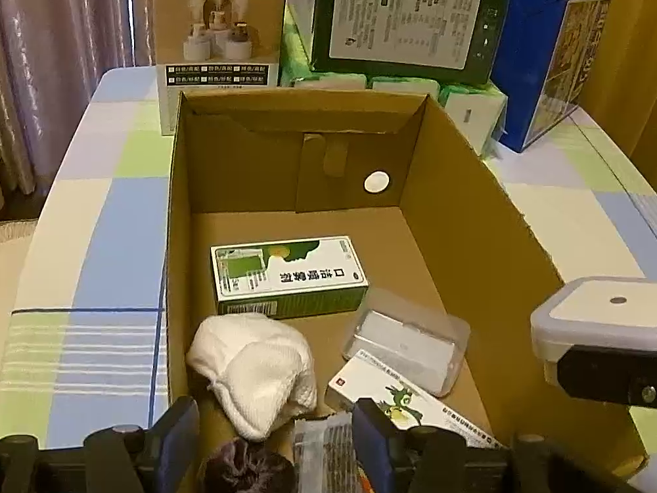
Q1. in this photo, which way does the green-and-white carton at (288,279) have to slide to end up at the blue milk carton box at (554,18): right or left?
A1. right

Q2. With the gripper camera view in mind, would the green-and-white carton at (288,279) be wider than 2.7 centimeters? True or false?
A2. true

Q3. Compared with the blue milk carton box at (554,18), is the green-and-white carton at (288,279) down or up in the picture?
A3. down

